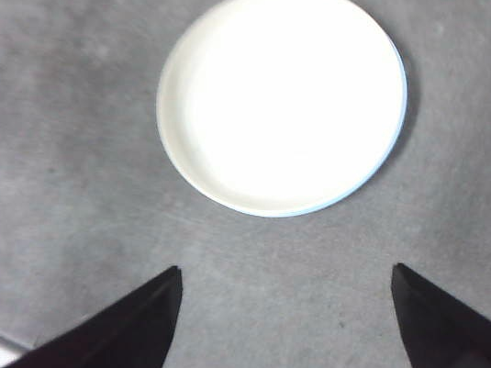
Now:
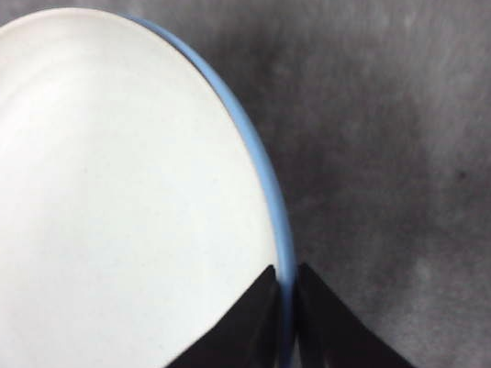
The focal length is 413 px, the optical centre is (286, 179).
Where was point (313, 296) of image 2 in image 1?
on the gripper
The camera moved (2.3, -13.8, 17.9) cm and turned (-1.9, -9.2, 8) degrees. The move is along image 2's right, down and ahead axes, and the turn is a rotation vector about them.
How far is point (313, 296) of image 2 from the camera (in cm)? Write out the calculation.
Match in image 1: it moves with the camera, so can't triangulate
Depth: about 9.9 cm
